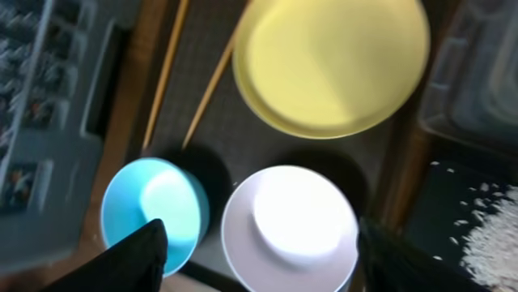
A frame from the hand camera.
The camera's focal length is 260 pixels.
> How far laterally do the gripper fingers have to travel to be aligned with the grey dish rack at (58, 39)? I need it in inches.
Left by 8.3 in.
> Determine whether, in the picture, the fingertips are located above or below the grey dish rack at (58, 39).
Below.
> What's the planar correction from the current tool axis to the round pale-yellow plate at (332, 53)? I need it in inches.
Right by 3.0 in / up by 1.7 in.
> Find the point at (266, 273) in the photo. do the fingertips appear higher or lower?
Higher.
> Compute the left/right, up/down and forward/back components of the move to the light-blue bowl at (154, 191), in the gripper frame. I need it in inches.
Left by 4.8 in / down by 4.3 in / forward by 7.4 in.
